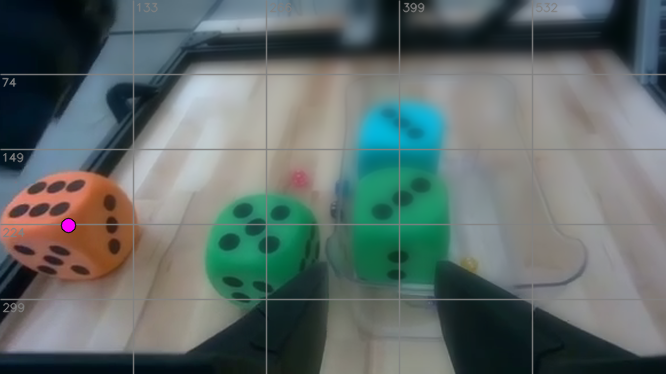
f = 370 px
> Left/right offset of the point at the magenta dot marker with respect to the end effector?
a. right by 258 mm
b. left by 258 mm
b
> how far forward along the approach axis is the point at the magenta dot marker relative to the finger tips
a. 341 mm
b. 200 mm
b
